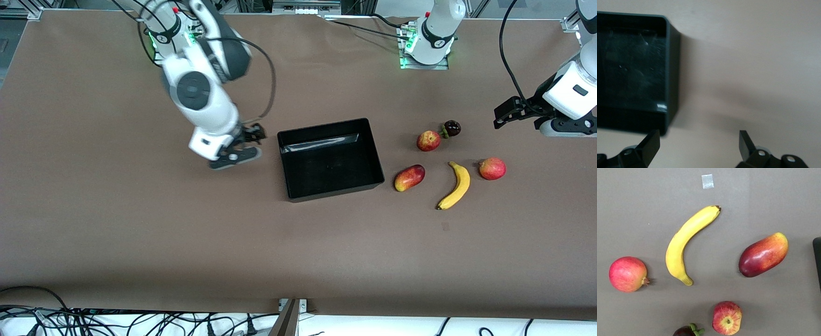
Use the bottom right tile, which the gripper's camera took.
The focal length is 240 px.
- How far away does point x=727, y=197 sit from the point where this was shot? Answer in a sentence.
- I'd say 54.3 centimetres.
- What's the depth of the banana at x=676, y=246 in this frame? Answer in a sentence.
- It's roughly 52.3 centimetres from the lens.
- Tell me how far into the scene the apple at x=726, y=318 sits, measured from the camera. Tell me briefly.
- 51.1 centimetres, roughly.
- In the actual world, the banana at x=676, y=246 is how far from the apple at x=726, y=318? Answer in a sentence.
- That's roughly 18.4 centimetres.
